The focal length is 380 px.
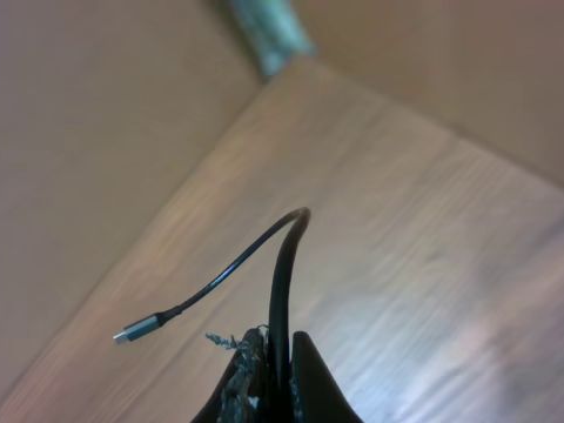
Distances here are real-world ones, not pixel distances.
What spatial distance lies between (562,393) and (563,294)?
7.6 cm

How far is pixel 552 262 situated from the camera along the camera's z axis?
0.319m

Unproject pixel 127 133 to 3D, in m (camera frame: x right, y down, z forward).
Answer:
(-0.176, -0.089, 0.435)

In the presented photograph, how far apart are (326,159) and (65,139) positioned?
11.07 inches

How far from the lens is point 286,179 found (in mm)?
461

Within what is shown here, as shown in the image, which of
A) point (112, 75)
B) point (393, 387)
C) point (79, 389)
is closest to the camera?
point (393, 387)

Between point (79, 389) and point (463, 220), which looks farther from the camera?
point (79, 389)

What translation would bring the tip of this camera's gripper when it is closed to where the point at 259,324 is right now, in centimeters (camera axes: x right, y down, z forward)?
(-2.6, 8.9, 32.0)

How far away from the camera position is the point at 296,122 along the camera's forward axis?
0.482 metres

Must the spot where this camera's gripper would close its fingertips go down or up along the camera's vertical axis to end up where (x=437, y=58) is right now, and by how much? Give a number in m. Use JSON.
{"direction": "up", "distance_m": 0.162}

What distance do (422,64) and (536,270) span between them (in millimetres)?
205

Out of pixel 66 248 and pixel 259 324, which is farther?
pixel 66 248

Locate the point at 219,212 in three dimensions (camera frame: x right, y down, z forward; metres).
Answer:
(-0.080, 0.001, 0.488)

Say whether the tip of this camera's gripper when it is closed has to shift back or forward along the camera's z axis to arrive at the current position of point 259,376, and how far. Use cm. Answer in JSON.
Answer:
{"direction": "back", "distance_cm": 2.7}

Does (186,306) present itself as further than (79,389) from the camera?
No

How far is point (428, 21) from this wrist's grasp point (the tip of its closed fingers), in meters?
0.284

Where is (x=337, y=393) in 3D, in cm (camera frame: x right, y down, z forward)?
(0.9, 3.0, 6.3)

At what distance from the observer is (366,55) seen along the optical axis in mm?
395

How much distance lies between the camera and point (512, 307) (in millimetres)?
322

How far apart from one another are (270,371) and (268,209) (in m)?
0.384

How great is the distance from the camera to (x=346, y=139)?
44.4 centimetres

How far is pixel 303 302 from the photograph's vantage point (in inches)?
15.83

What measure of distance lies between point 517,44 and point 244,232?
324mm

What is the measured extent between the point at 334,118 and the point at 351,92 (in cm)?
3.9

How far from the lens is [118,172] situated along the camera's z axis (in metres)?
0.455

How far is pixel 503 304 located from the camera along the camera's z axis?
1.067 feet

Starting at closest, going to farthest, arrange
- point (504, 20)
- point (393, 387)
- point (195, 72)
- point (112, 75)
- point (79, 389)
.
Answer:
1. point (504, 20)
2. point (393, 387)
3. point (112, 75)
4. point (195, 72)
5. point (79, 389)
